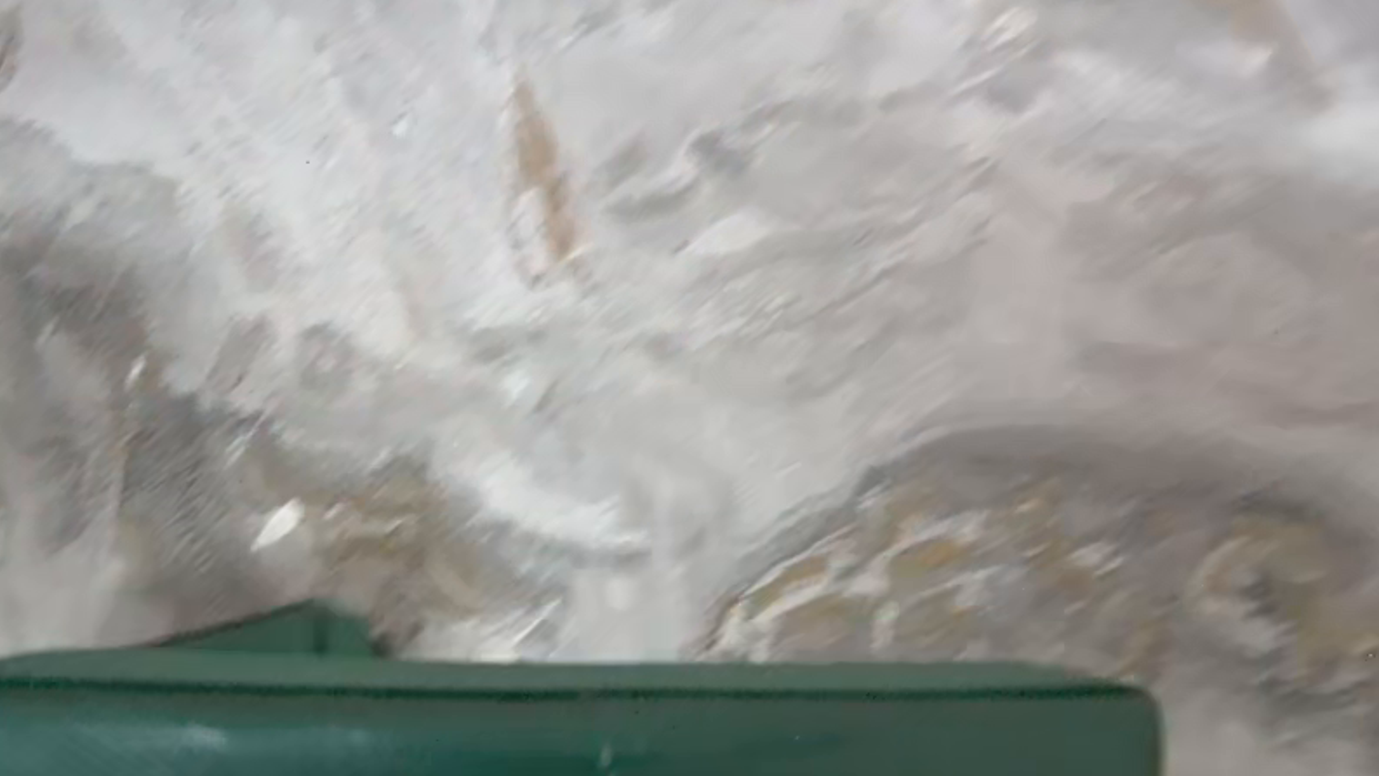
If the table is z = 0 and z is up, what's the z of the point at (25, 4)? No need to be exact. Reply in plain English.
Relative to the table, the height of the point at (25, 4) is 0 inches.
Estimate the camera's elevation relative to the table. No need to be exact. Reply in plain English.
The camera is 9 inches above the table.
